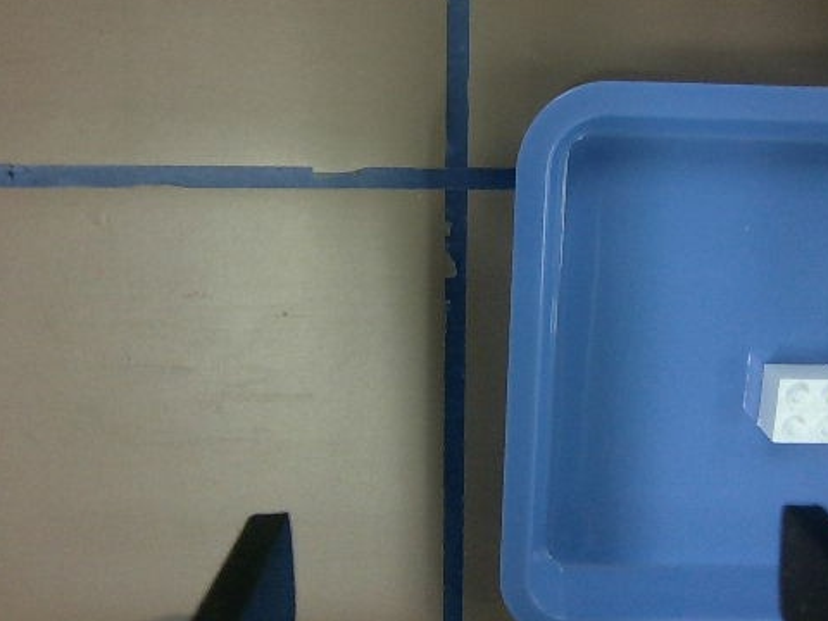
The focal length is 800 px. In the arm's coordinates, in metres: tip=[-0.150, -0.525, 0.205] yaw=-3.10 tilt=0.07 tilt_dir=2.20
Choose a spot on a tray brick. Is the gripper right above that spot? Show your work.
Tray brick: pixel (801, 399)
Where the gripper would land: (480, 284)
Error right in the picture ~ 0.145 m
Error up in the picture ~ -0.054 m
Picture right, in the arm's axes = (cos(yaw), sin(yaw)) = (cos(-3.10), sin(-3.10)) = (-0.999, -0.042)
Picture up, in the arm's axes = (-sin(yaw), cos(yaw)) = (0.042, -0.999)
Move = error right * picture right + error up * picture up = 0.145 * (-0.999, -0.042) + (-0.054) * (0.042, -0.999) = (-0.147, 0.048) m
Target = tip + move = (-0.150, -0.525) + (-0.147, 0.048) = (-0.297, -0.477) m
Distance to move = sqrt((-0.147)**2 + 0.048**2) = 0.155 m
Lined up (within 0.02 m)? 0.155 >= 0.02, so no
